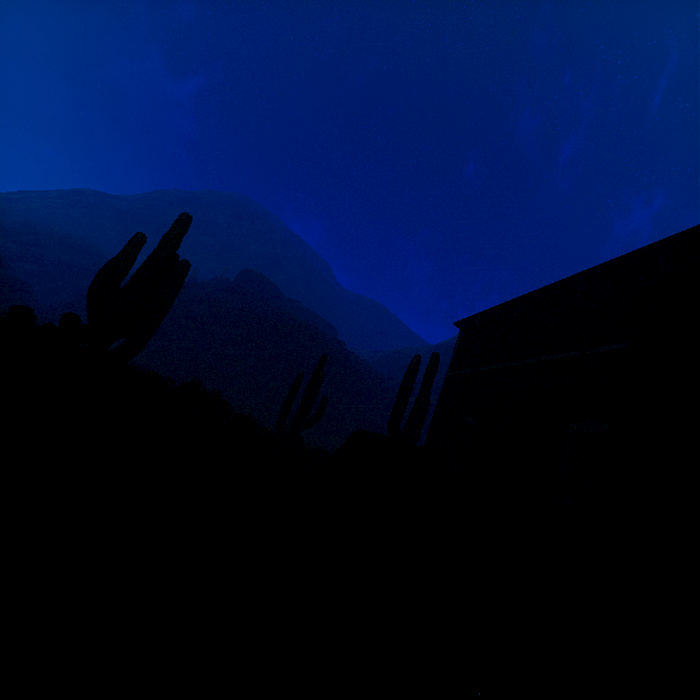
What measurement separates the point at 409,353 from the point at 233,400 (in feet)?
120

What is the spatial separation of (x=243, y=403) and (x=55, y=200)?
72.0 m

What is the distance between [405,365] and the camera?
176 feet

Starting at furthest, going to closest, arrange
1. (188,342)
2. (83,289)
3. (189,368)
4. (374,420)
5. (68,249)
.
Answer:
(68,249) → (83,289) → (374,420) → (188,342) → (189,368)

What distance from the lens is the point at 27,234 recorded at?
1854 inches

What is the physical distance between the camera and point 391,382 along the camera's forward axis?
43.9 m

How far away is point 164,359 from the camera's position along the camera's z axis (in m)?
28.8

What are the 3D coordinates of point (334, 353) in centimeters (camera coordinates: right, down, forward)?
(-168, 41, 3706)

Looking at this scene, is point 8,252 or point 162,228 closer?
point 8,252

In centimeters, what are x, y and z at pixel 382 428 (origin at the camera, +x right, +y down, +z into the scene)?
(316, 767, 3431)

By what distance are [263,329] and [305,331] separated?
455 centimetres

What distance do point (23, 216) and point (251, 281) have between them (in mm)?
48002

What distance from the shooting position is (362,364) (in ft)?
133

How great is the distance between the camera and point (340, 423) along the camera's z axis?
31.0 meters

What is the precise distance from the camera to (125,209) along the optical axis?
75.8 m

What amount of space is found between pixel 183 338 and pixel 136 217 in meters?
60.4

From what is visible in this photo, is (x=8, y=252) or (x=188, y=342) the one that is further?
(x=8, y=252)

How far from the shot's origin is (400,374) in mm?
50688

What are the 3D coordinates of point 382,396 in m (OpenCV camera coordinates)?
(3.53, 5.09, 38.34)

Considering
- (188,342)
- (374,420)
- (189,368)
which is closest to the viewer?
(189,368)

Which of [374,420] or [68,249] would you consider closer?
[374,420]

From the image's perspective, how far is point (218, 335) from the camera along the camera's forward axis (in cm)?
3331

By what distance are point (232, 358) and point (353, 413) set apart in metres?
12.3
